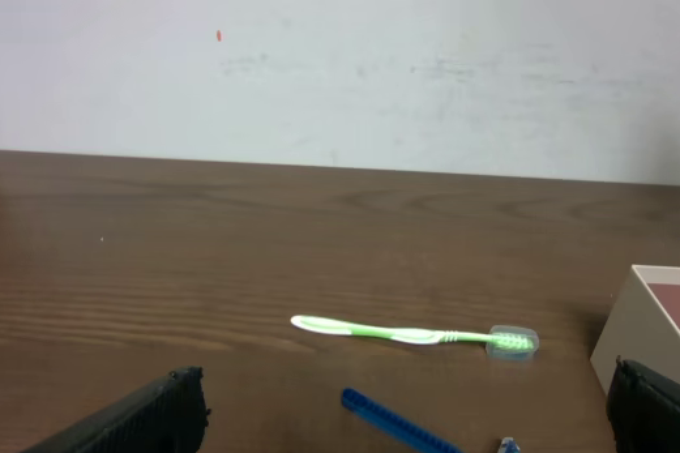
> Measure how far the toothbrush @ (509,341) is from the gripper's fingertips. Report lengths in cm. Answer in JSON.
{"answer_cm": 23.9}
